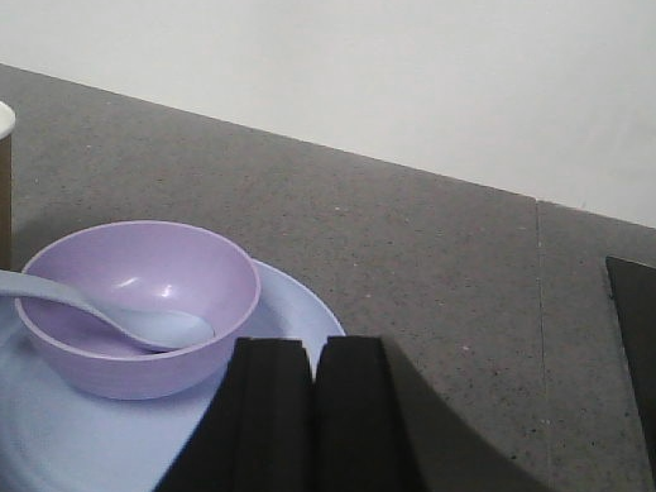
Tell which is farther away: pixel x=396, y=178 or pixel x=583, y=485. Pixel x=396, y=178
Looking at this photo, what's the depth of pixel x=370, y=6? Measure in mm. 642 millimeters
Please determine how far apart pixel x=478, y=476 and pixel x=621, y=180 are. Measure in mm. 655 millimeters
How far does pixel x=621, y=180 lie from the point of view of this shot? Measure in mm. 656 millimeters
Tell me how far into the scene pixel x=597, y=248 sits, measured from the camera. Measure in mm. 611 millimeters
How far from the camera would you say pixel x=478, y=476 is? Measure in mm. 74 millimeters
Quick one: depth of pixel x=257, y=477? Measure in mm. 78 millimeters
